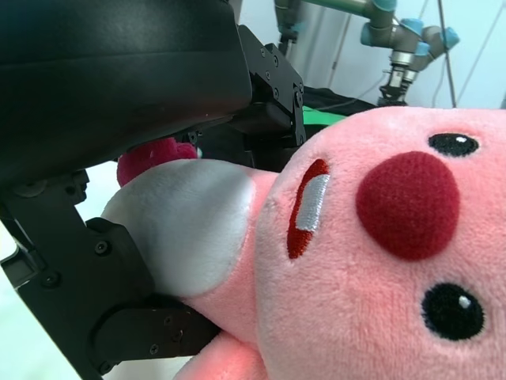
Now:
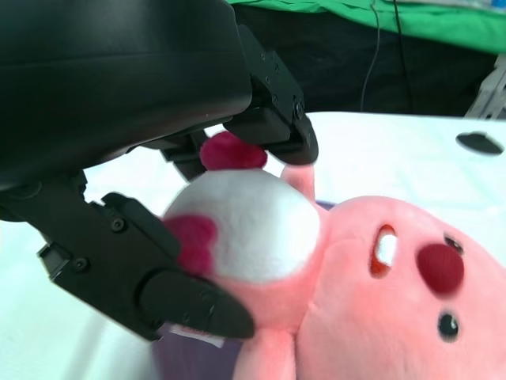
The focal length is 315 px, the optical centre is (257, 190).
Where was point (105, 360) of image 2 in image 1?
out of view
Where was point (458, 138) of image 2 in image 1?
out of view
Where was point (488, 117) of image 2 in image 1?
out of view
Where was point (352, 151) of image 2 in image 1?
hidden
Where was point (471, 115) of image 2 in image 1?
out of view
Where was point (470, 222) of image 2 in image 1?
out of view
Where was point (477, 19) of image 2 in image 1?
out of view
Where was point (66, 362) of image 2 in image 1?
out of view
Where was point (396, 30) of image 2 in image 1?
hidden
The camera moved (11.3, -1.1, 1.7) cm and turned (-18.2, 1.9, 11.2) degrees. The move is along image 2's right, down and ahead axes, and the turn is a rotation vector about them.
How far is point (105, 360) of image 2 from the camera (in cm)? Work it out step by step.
In image 1: out of view, so can't triangulate
Depth by eye ≈ 19.0 cm
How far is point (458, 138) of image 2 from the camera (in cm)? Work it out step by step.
In image 1: out of view, so can't triangulate
Depth by eye ≈ 44.7 cm
